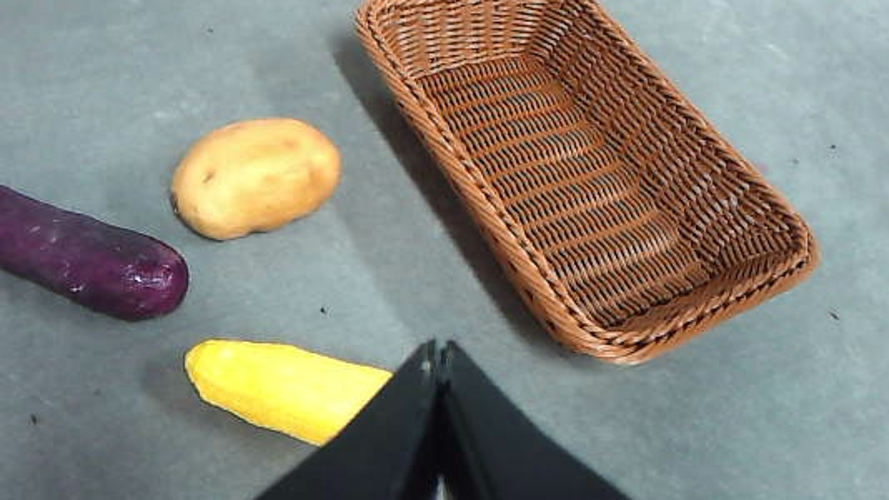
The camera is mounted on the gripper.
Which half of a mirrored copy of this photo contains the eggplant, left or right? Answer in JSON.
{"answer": "right"}

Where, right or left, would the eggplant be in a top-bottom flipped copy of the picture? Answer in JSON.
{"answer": "left"}

